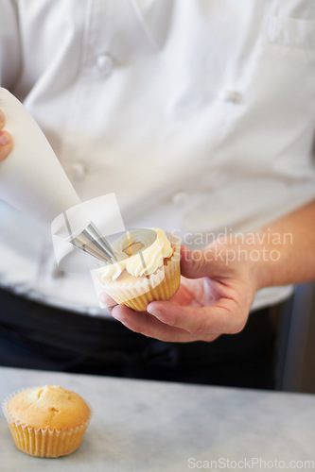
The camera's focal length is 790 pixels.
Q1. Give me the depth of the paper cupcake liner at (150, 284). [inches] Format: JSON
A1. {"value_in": 24.0}

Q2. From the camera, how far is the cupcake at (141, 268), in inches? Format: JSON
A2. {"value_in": 23.4}

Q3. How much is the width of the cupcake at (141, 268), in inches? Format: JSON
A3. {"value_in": 2.7}

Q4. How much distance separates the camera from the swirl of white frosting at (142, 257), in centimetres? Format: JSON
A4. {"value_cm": 58.6}

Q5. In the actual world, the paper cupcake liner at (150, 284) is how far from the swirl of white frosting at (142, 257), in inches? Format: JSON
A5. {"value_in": 1.3}

